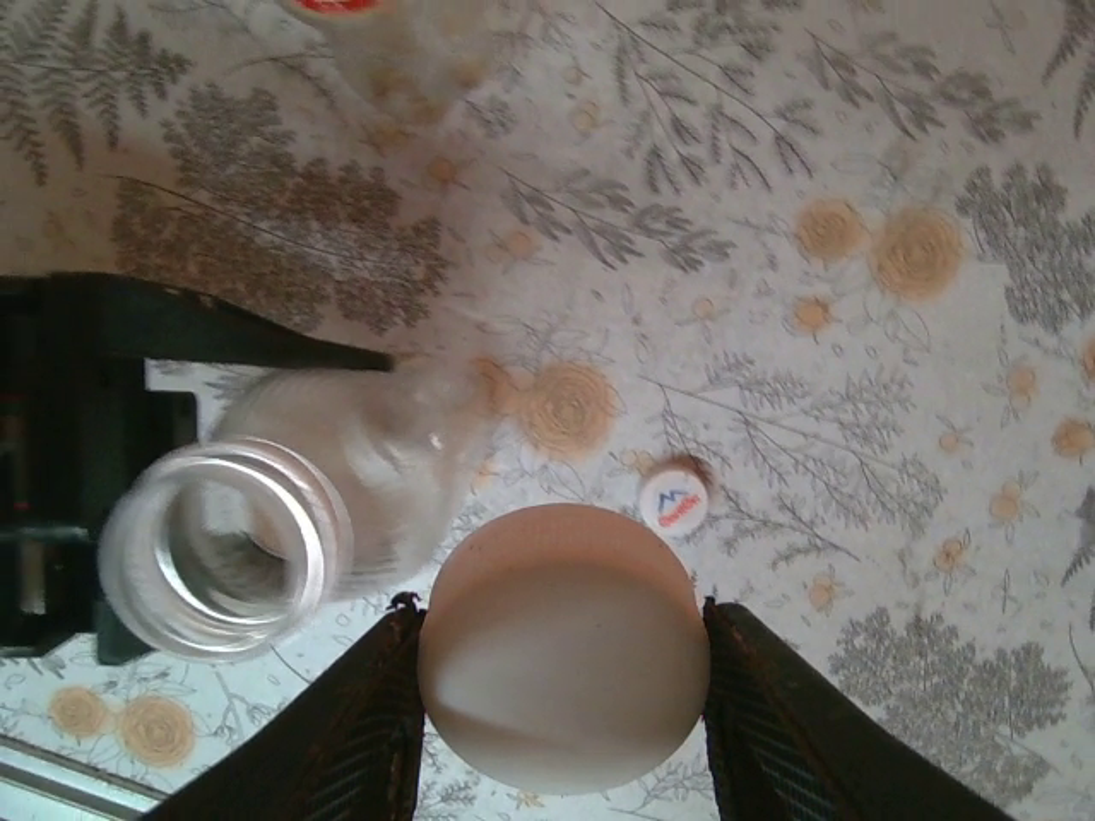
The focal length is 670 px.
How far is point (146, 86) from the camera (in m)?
0.294
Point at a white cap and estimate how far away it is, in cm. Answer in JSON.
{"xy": [674, 500], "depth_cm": 30.2}
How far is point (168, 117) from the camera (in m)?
0.295
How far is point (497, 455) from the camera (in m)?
0.314
